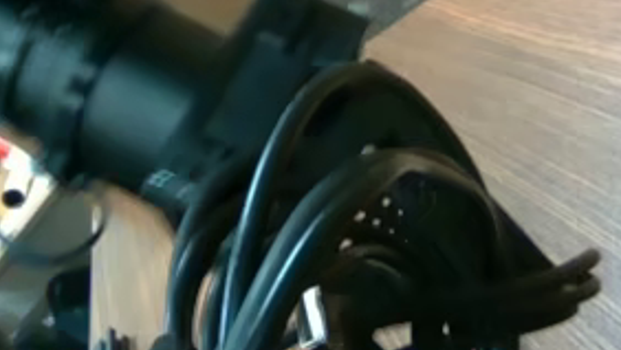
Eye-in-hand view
Q: please estimate depth for the spot at pixel (507, 7)
[inches] Roughly is fine. Write numbers in words.
A: Seventeen inches
Q: Find the distance between the spot at pixel (100, 7) and the camera. [inches] Roughly is fine. Write numbers in words.
A: Seven inches
Q: Give me the direct distance from the spot at pixel (102, 135) to the spot at pixel (591, 146). [inches] Roughly is fine. Write numbers in words.
A: Nine inches
